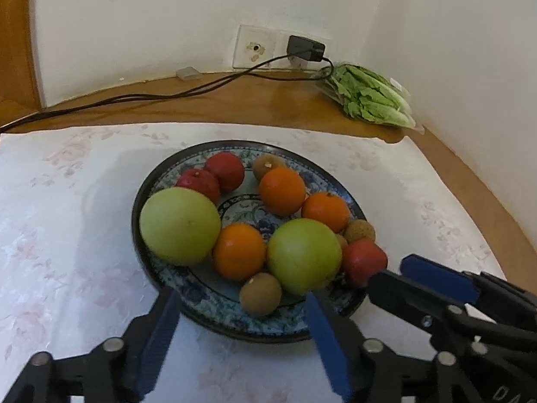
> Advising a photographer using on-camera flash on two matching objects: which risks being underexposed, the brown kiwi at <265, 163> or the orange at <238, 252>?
the brown kiwi
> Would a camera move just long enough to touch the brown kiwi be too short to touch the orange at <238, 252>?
no
